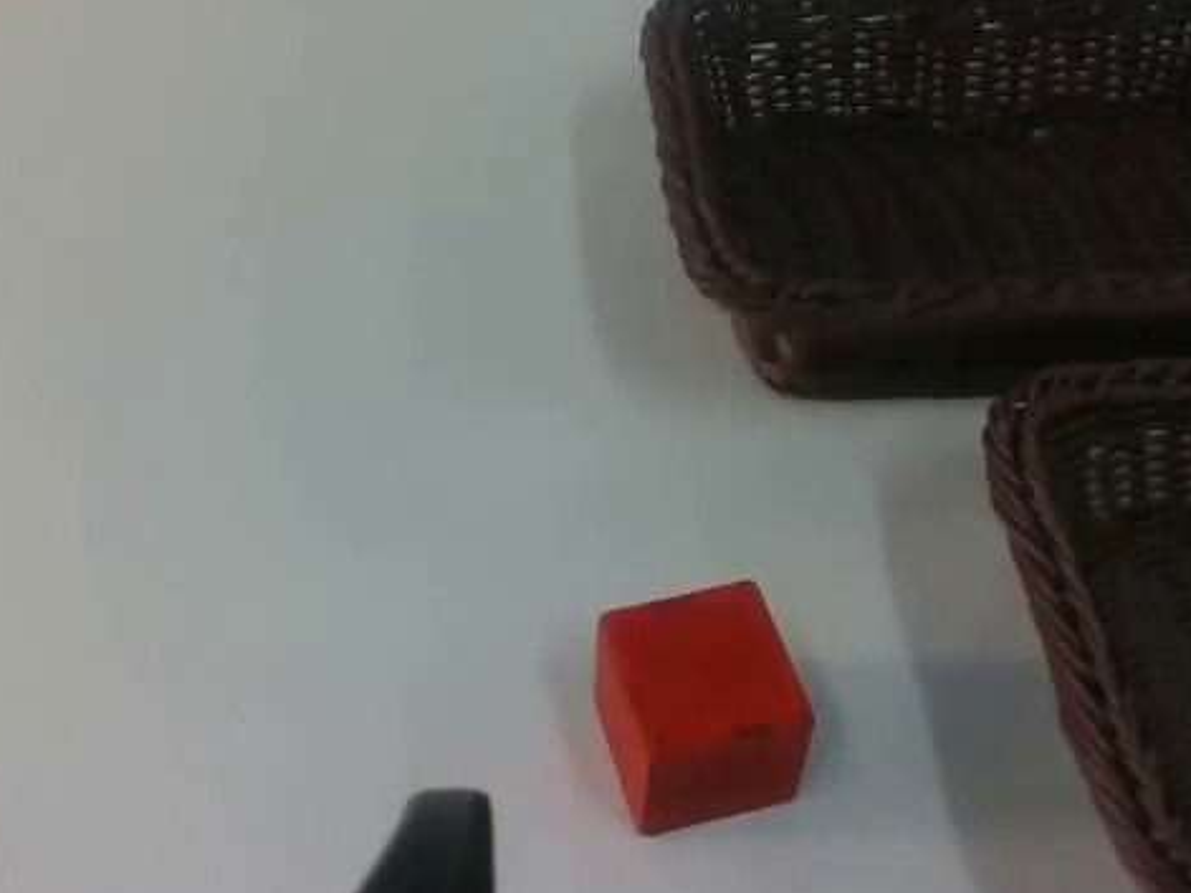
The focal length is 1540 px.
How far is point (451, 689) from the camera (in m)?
0.48
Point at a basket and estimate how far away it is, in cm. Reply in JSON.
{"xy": [952, 180], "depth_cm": 62.1}
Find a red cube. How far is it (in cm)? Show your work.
Location: (706, 712)
Endpoints: (677, 597), (730, 814)
Size in the image = sqrt((730 - 677)^2 + (814 - 597)^2) = 223 px
Actual size: about 6.4 cm
Depth = focal length * actual size / size in the image = 1540 * 6.4 / 223 = 44.2 cm
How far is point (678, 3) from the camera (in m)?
0.60
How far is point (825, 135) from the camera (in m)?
0.64
